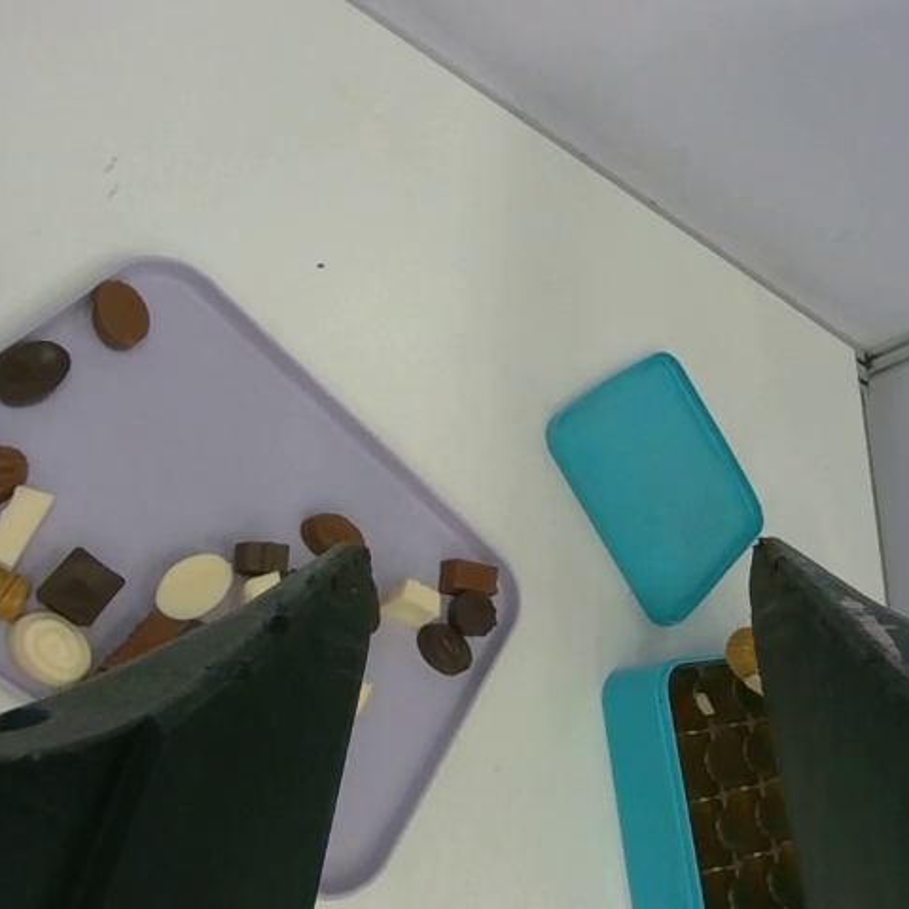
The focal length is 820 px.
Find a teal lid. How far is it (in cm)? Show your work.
Pixel: (637, 444)
Opposite edges: (600, 382), (717, 580)
Apparent size = sqrt((717 - 600)**2 + (580 - 382)**2) = 230 px
Physical size ~ 18.9 cm
Depth = focal length * physical size / apparent size = 820 * 18.9 / 230 = 67.4 cm
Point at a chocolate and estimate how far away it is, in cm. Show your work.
Pixel: (80, 588)
Opposite edges: (56, 569), (103, 607)
Apparent size = sqrt((103 - 56)**2 + (607 - 569)**2) = 60 px
Physical size ~ 2.6 cm
Depth = focal length * physical size / apparent size = 820 * 2.6 / 60 = 35.5 cm
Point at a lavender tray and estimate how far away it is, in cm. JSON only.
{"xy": [192, 444], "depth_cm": 43.0}
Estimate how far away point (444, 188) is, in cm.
61.9
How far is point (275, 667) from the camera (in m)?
0.099
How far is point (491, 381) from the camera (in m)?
0.589
